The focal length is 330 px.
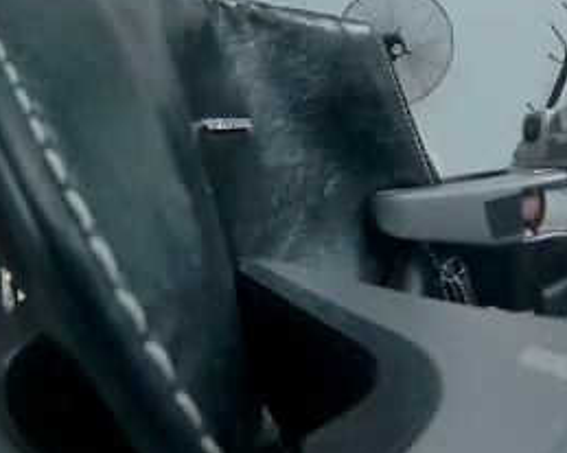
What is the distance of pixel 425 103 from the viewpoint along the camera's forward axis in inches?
78.36

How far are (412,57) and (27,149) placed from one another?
7.136ft

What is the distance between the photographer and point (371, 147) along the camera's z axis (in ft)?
0.593

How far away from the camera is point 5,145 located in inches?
2.17

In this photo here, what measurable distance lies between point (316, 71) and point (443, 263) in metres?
0.130

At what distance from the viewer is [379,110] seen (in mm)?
177

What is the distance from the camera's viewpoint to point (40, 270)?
6.3 centimetres

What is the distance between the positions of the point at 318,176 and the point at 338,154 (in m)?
0.018

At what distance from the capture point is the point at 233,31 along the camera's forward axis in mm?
130

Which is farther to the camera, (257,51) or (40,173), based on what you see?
(257,51)

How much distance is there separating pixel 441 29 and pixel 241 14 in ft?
6.814

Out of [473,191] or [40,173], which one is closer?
[40,173]

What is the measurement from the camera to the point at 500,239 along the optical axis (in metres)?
0.160

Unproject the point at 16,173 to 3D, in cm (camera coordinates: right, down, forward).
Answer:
(-5.7, -0.8, 5.7)

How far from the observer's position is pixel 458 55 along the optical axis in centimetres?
182.4

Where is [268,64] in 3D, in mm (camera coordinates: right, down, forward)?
(-5, -75, 142)

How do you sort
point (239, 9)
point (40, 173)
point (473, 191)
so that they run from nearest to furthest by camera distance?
point (40, 173)
point (239, 9)
point (473, 191)

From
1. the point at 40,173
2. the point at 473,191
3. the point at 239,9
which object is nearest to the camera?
the point at 40,173

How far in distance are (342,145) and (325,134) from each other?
0.013 m

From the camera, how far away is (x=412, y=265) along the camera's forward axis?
19.7 cm

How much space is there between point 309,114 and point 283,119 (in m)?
0.015

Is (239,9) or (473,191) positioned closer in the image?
(239,9)

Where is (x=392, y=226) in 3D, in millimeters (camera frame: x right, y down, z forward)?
(59, 1, 186)
